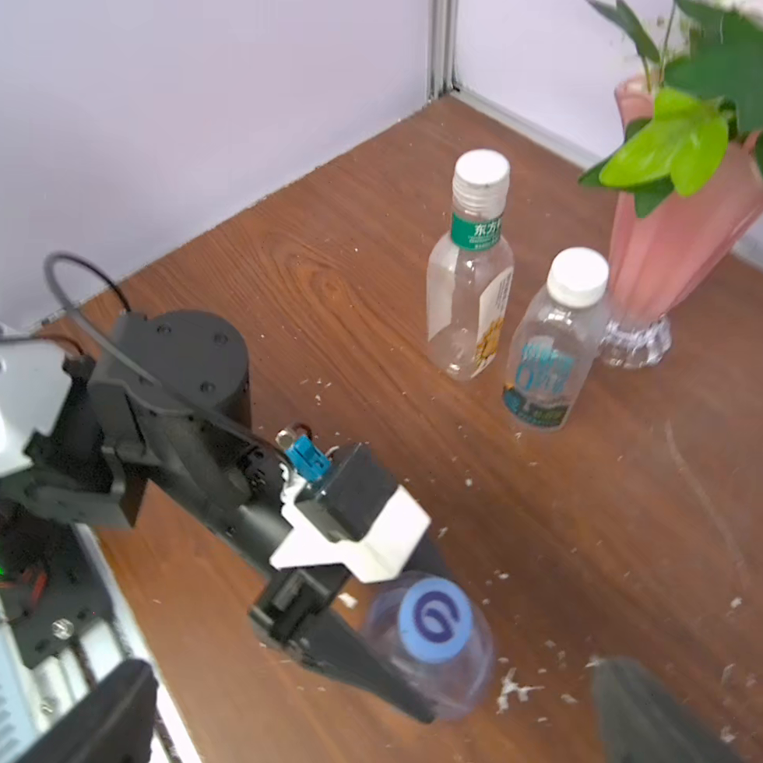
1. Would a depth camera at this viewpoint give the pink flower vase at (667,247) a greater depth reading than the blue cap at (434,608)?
yes
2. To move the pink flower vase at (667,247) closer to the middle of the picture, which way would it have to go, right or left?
left
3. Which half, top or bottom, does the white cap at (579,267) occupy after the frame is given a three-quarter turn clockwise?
top
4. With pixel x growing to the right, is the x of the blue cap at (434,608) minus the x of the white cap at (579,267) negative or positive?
negative
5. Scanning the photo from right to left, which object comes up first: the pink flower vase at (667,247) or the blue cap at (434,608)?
the pink flower vase
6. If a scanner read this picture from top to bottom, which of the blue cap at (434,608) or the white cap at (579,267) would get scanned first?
the white cap
